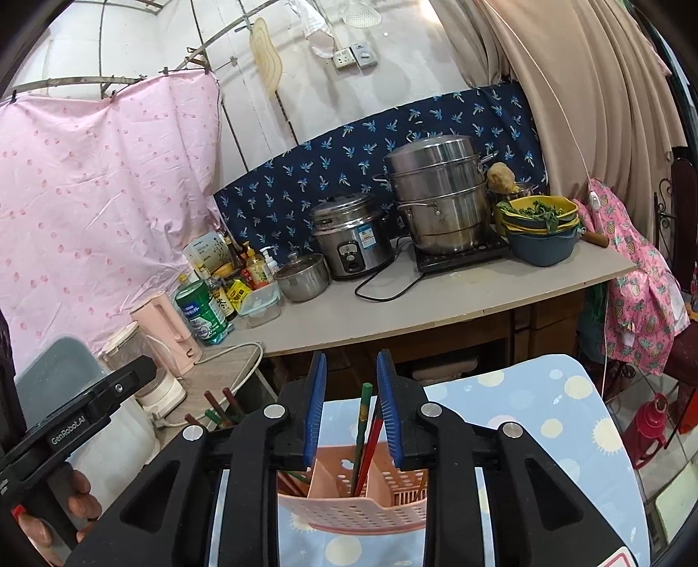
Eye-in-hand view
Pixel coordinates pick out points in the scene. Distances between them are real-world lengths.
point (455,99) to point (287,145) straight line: 75.2 cm
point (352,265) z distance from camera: 87.7 cm
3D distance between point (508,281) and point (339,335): 44.5 cm
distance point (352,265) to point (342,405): 49.3 cm
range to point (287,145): 107.7 cm
